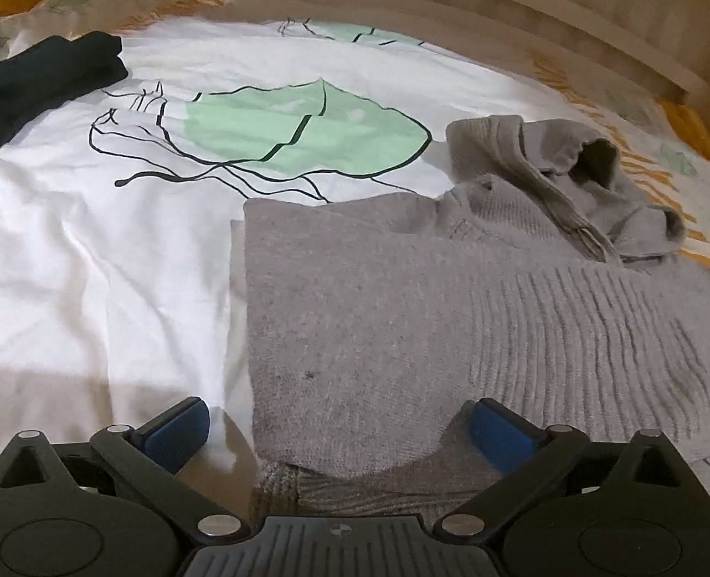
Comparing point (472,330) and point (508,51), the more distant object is point (508,51).
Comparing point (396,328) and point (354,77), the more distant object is point (354,77).
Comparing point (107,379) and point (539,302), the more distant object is point (539,302).
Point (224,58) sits 43.0 cm from the camera.
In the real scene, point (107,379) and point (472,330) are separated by 13.9 cm, point to point.
